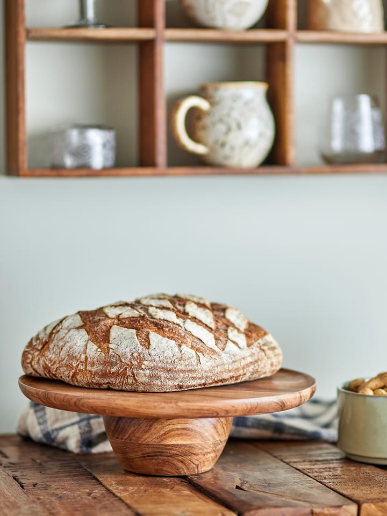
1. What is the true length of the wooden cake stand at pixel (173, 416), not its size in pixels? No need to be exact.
0.3 m
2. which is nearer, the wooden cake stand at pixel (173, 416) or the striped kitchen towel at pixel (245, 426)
The wooden cake stand
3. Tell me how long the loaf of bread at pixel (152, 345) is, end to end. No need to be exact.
0.3 m
